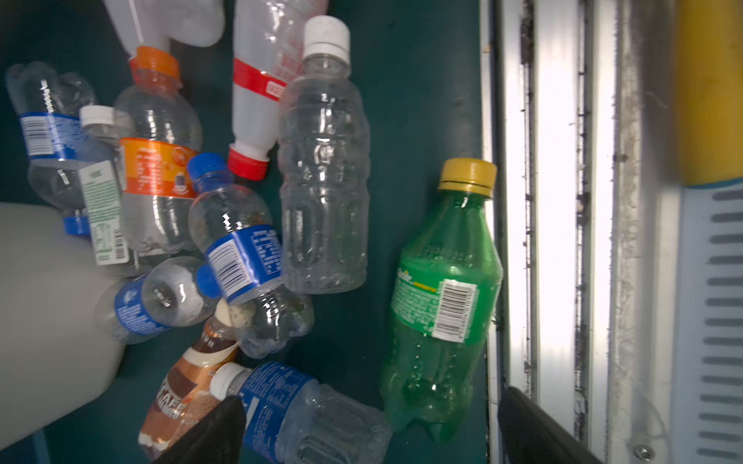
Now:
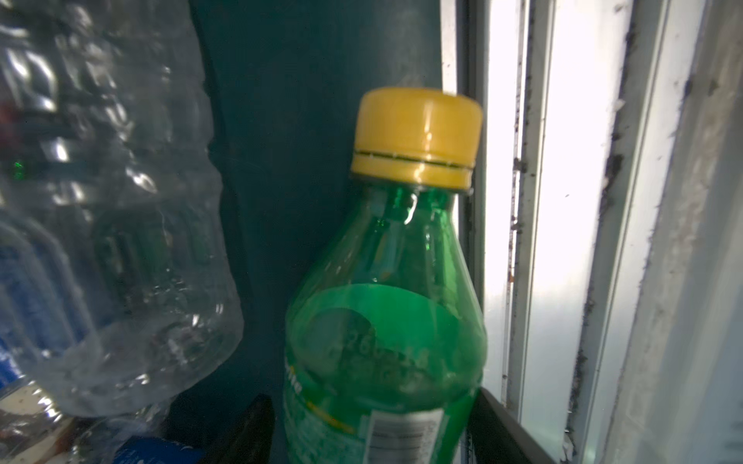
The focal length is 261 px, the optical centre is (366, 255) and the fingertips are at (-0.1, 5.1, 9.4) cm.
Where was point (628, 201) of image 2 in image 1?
[593, 216]
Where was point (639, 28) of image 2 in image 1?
[588, 131]
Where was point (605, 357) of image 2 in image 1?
[596, 321]
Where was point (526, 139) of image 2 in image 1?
[530, 184]
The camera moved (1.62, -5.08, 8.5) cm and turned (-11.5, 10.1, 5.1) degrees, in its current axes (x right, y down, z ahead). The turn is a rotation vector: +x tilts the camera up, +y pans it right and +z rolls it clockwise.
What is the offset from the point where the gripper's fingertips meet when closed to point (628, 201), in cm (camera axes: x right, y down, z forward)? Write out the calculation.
In image 1: (593, 216)
Lens distortion: small
Without the rotation = (593, 216) rotated by (11.5, -10.1, -5.1) degrees = (526, 151)
Parallax in x = 526 - 628 = -102 px
Pixels from centre = 526 - 366 = 160 px
Depth = (focal length * move right - pixels from centre * move ahead) / parallax = (261 * 1.62 - 160 * 8.5) / (-102) = (422.82 - 1360) / (-102) = -937.18 / (-102) = 9.2 cm
Right of the camera = (x - centre x) * depth / focal length = (628 - 366) * 9.2 / 261 = 9.2 cm
Down from the camera = (y - centre y) * depth / focal length = (201 - 255) * 9.2 / 261 = -1.9 cm
From the fingertips = (right, down, depth) - fingertips = (9.2, -1.9, 9.2) - (-0.1, 5.1, 9.4) = (9.3, -7.0, -0.2) cm
Would closing now pinch that exact spot? no
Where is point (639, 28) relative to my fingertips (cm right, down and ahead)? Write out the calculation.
In image 1: (588, 131)
Lens distortion: small
Without the rotation = (588, 131) rotated by (11.5, -10.1, -5.1) degrees = (526, 62)
Parallax in x = 526 - 639 = -113 px
Pixels from centre = 526 - 366 = 160 px
Depth = (focal length * move right - pixels from centre * move ahead) / parallax = (261 * 1.62 - 160 * 8.5) / (-113) = (422.82 - 1360) / (-113) = -937.18 / (-113) = 8.3 cm
Right of the camera ~ 8.7 cm
Down from the camera ~ -6.8 cm
From the fingertips = (right, down, depth) - fingertips = (8.7, -6.8, 8.3) - (-0.1, 5.1, 9.4) = (8.8, -11.9, -1.1) cm
Would closing now pinch that exact spot? no
